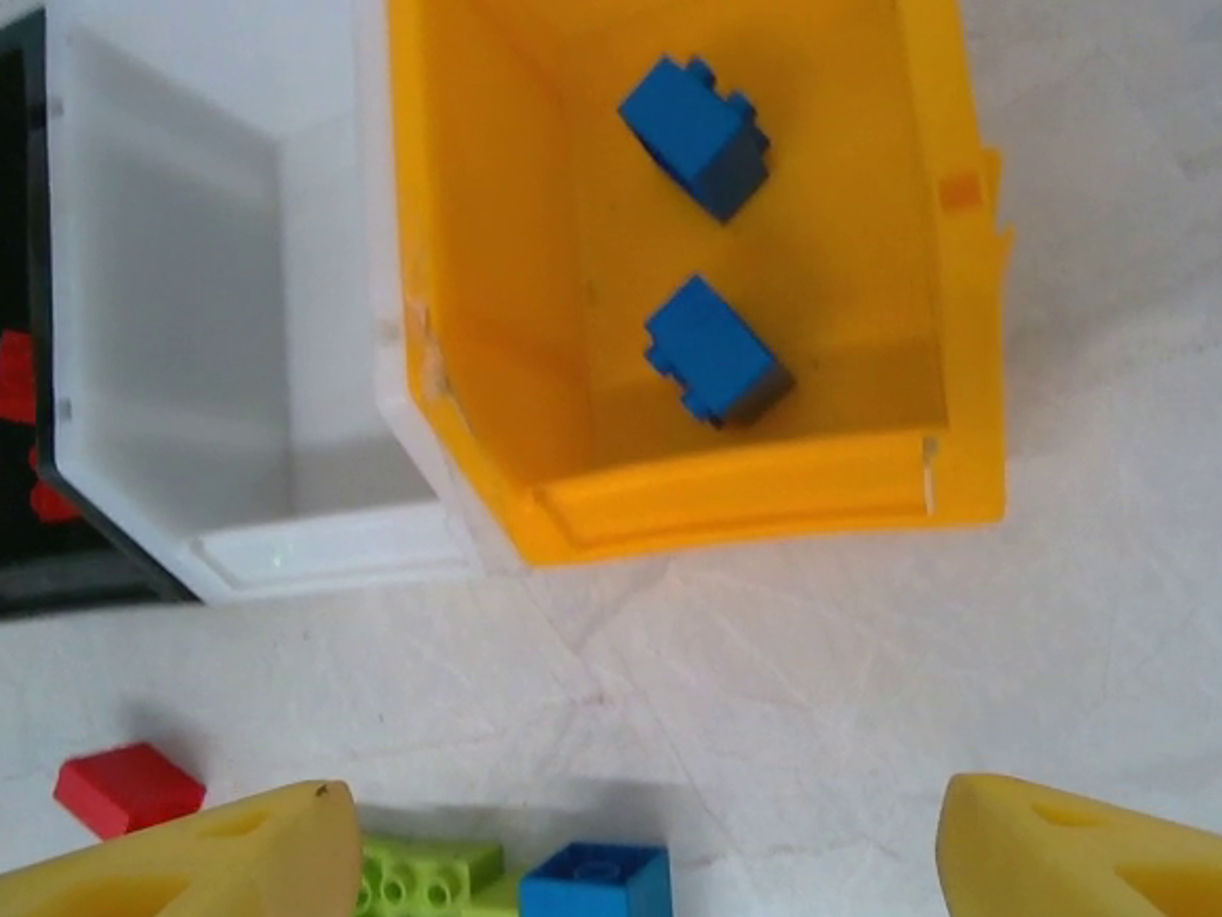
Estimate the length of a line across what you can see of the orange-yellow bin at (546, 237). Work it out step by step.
Actual size: about 12.2 cm
Opposite edges: (406, 284), (1005, 258)
Size in the image = sqrt((1005 - 406)^2 + (284 - 258)^2) = 600 px
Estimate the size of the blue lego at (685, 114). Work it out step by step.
Actual size: about 4.1 cm
Opposite edges: (646, 75), (757, 186)
Size in the image = sqrt((757 - 646)^2 + (186 - 75)^2) = 157 px
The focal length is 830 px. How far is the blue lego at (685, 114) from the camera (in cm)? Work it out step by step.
Distance = focal length * actual size / size in the image = 830 * 4.1 / 157 = 21.7 cm
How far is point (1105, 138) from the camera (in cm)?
20.3
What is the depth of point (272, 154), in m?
0.297
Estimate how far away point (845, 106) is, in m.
0.225
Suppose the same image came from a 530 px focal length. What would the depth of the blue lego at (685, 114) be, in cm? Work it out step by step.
Distance = focal length * actual size / size in the image = 530 * 4.1 / 157 = 13.8 cm
